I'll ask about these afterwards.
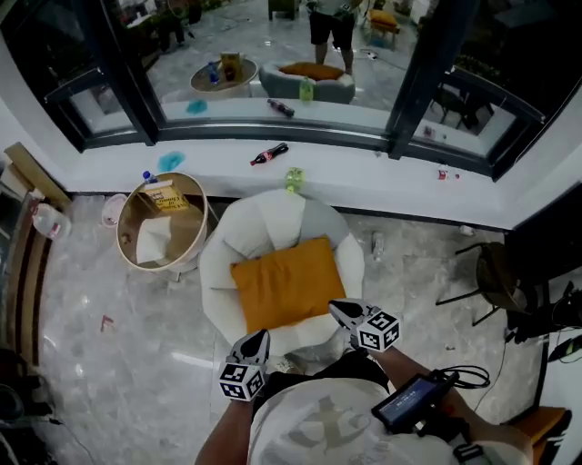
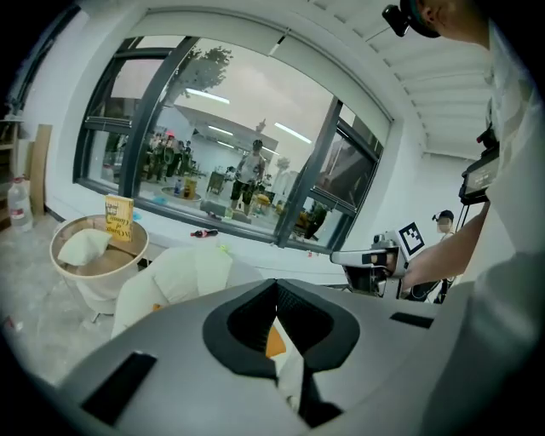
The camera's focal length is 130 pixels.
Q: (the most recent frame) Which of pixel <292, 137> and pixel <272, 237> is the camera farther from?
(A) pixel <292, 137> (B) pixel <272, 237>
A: B
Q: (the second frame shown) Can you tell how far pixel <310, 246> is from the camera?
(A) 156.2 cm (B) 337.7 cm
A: A
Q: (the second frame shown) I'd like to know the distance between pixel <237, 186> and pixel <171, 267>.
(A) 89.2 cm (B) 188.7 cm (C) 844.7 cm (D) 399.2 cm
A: A
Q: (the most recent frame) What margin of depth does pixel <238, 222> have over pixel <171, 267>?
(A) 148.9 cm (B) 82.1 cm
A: B
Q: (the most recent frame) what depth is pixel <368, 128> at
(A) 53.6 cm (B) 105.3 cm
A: B
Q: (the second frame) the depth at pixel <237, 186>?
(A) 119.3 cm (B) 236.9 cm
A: A
